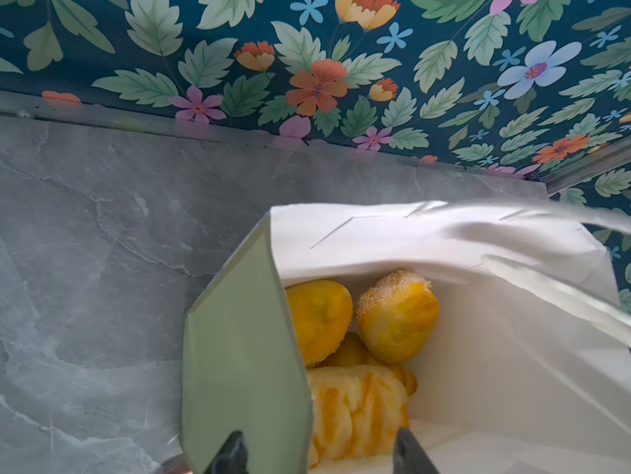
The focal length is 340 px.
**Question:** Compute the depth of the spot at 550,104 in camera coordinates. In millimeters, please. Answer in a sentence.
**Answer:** In this image, the depth of the spot at 550,104 is roughly 496 mm.

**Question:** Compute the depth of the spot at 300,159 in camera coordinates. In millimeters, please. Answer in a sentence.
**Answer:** In this image, the depth of the spot at 300,159 is roughly 455 mm.

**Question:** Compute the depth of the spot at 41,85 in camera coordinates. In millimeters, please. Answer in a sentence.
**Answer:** In this image, the depth of the spot at 41,85 is roughly 347 mm.

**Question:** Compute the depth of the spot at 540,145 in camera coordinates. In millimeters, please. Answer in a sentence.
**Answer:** In this image, the depth of the spot at 540,145 is roughly 598 mm.

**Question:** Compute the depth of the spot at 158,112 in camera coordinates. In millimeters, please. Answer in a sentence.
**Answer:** In this image, the depth of the spot at 158,112 is roughly 402 mm.

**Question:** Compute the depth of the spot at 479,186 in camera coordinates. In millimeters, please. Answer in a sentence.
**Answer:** In this image, the depth of the spot at 479,186 is roughly 605 mm.

